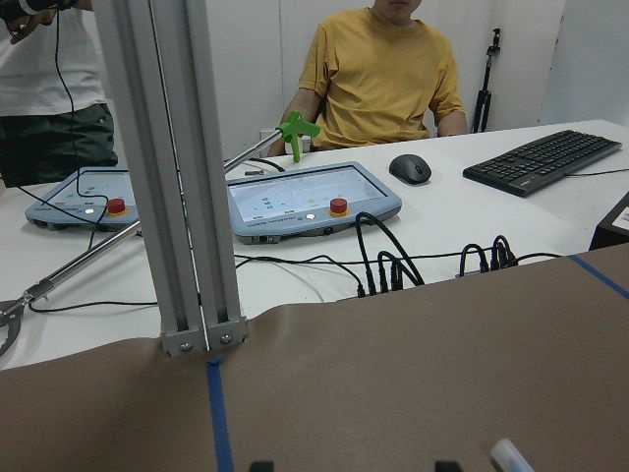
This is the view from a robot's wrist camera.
Q1. Compare pixel <137, 74> with pixel <424, 193>: which one is closer to the camera?
A1. Pixel <137, 74>

Q2. Compare pixel <276, 365> with pixel <153, 199>: which one is closer to the camera?
A2. Pixel <153, 199>

Q3. Camera-to-pixel <456, 418> range?
A3. 32.5 cm

Q4. Give me the range from the camera to pixel <200, 385>.
A4. 35.2 cm

Q5. What's the straight distance from pixel <153, 199> over to pixel <456, 418>?
A5. 26.6 cm

